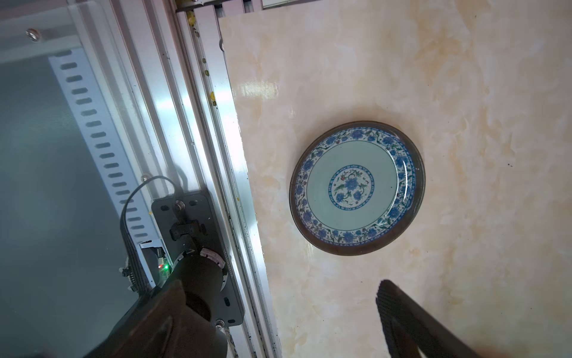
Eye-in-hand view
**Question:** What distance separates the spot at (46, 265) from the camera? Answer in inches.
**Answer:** Depth: 10.5 in.

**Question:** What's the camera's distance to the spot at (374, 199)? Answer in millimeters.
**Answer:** It's about 242 mm away.

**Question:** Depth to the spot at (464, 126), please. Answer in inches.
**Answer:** The depth is 8.7 in.

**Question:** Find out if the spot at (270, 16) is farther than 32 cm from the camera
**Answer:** no

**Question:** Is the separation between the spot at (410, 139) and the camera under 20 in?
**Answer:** yes

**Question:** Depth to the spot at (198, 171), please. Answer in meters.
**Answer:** I'd estimate 0.235 m.

